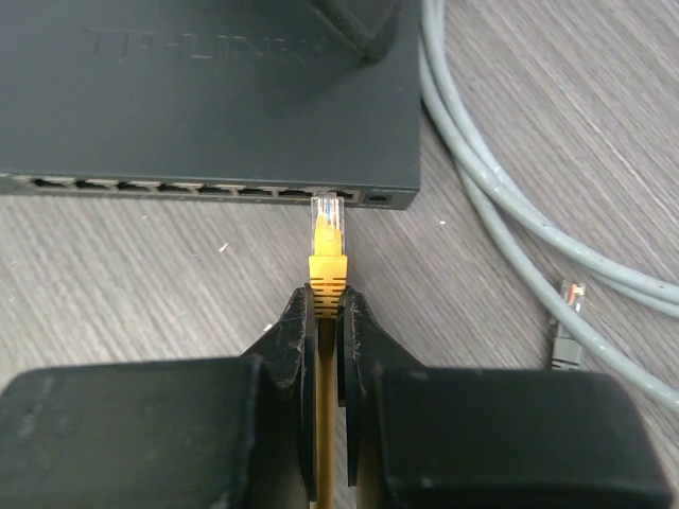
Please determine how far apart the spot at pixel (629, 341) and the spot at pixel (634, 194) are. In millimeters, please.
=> Just about 60 mm.
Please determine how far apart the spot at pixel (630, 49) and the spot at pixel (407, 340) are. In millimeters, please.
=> Just about 163 mm.
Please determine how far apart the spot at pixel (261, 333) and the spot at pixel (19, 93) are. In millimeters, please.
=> Just about 116 mm.
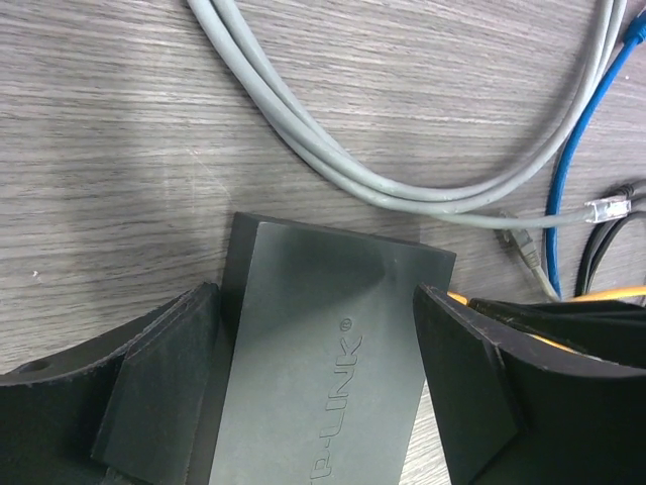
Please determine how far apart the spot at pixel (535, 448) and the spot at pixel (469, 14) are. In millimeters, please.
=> Just about 194 mm.
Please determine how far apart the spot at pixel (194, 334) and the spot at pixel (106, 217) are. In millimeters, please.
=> Just about 49 mm.
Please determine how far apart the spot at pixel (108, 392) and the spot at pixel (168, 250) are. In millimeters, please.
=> Just about 76 mm.
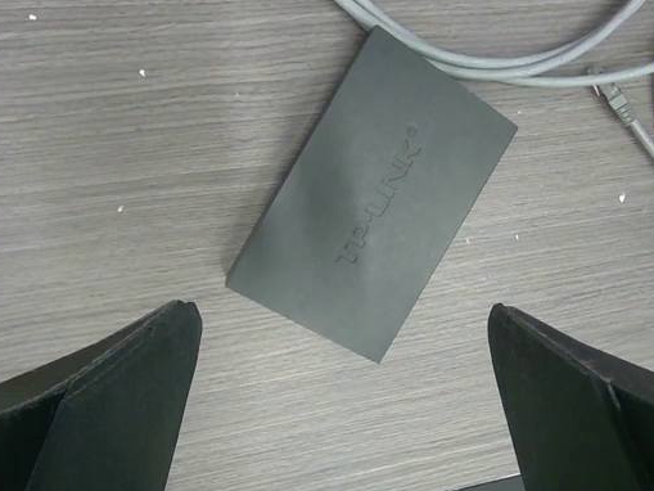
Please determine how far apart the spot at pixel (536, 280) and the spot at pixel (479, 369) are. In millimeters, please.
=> Just about 70 mm.
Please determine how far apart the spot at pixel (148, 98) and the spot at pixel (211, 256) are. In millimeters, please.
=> Just about 90 mm.
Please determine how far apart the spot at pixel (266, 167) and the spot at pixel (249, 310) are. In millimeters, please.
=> Just about 83 mm.
